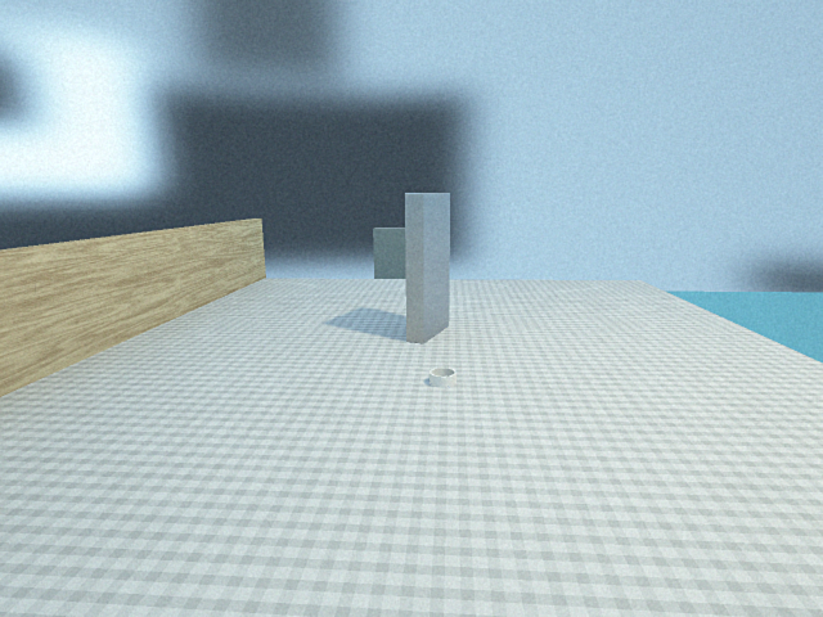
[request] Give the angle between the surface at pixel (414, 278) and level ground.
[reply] 90°
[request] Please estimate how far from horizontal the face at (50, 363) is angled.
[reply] 90°
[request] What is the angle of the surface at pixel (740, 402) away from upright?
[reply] 90°
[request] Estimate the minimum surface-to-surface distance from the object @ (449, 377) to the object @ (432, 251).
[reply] 5.8 in
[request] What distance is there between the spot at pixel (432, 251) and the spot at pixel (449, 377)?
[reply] 9.8 in
